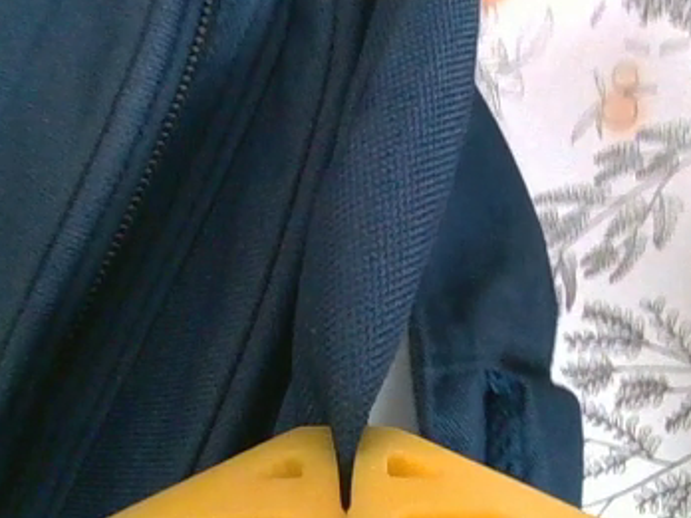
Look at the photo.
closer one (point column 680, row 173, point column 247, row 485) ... point column 247, row 485
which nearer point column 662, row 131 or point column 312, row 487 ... point column 312, row 487
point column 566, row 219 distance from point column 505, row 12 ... 0.072 metres
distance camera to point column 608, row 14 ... 0.252 metres
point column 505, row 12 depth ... 0.253 metres
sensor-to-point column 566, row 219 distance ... 0.248 metres
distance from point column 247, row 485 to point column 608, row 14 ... 0.225 metres
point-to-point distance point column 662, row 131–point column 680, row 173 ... 0.015 metres
